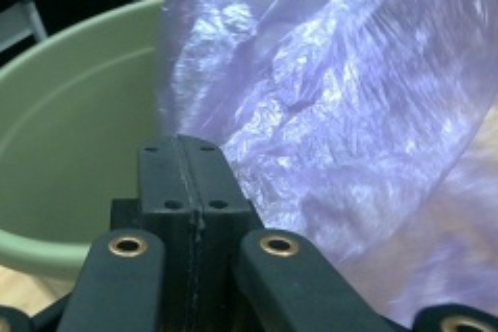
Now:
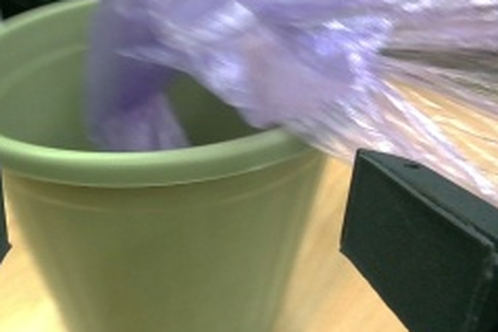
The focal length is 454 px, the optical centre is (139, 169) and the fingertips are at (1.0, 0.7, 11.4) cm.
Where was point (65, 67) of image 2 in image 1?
[84, 91]
